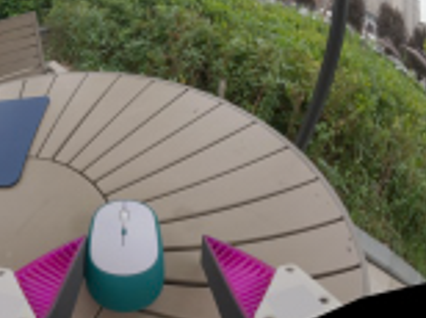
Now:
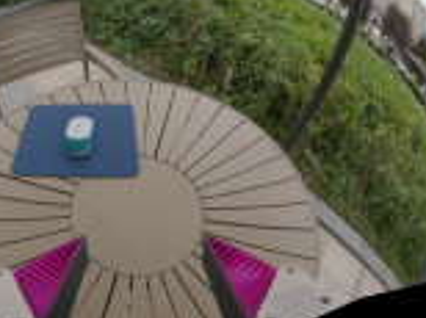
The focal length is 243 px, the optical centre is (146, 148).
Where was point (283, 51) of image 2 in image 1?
[278, 50]
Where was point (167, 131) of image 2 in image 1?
[85, 124]
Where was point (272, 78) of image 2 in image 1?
[269, 81]
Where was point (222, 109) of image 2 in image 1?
[186, 92]
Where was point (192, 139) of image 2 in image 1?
[124, 131]
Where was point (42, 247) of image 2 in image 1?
out of view
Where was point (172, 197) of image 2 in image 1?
[60, 224]
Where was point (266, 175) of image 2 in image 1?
[261, 180]
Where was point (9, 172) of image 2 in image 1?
out of view
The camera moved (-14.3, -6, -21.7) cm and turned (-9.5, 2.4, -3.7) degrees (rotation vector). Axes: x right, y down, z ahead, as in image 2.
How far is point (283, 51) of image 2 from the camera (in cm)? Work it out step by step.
Match in image 1: (278, 50)
Lens distortion: too large to triangulate
Depth ≈ 130.1 cm
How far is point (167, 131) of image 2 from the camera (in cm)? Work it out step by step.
Match in image 1: (85, 124)
Lens distortion: small
Without the rotation = (85, 124) rotated by (9.5, -2.4, 3.7) degrees = (75, 77)
Parallax in x = 75 - 167 = -92 px
Pixels from centre = 75 - 146 = -71 px
Depth = (focal length * move right - pixels from centre * move ahead) / parallax = (243 * (-14.3) - (-71) * (-21.7)) / (-92) = (-3474.9 - 1540.7) / (-92) = -5015.6 / (-92) = 54.5 cm
